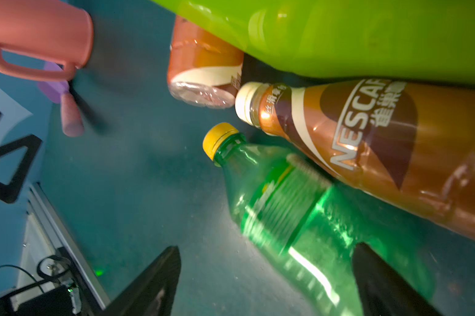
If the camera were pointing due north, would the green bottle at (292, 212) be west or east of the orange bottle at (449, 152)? west
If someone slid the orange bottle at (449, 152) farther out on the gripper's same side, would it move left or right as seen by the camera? right
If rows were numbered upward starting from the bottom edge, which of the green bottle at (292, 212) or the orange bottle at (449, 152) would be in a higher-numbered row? the orange bottle
